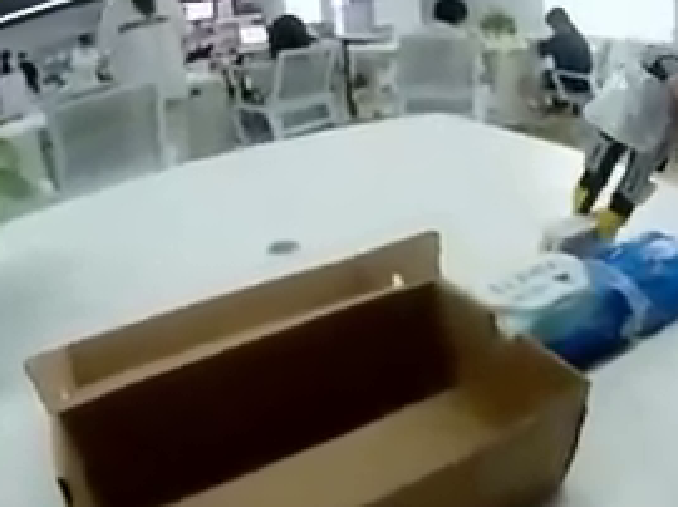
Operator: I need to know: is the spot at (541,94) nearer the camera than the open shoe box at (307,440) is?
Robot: no
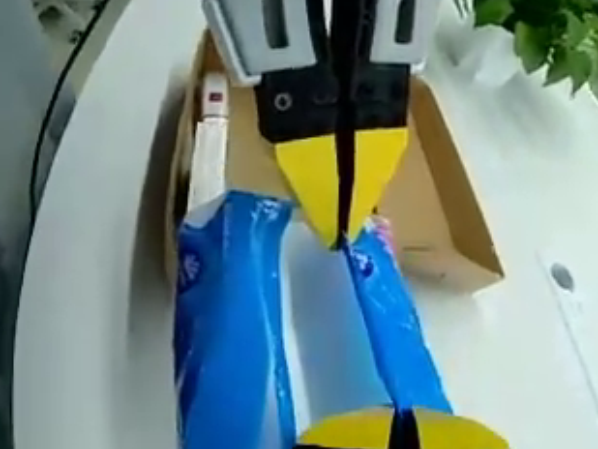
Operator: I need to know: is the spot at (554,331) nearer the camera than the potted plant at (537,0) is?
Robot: yes
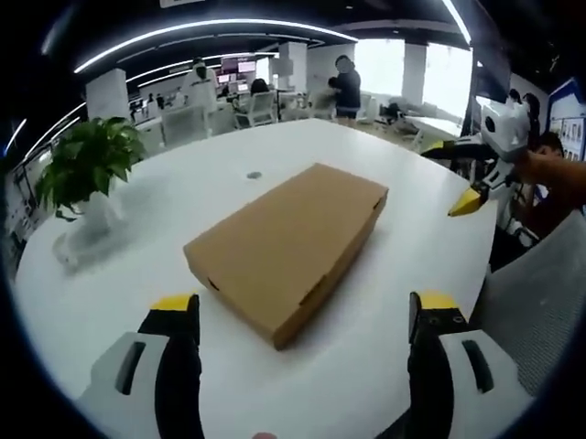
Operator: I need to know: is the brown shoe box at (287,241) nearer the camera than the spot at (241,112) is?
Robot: yes
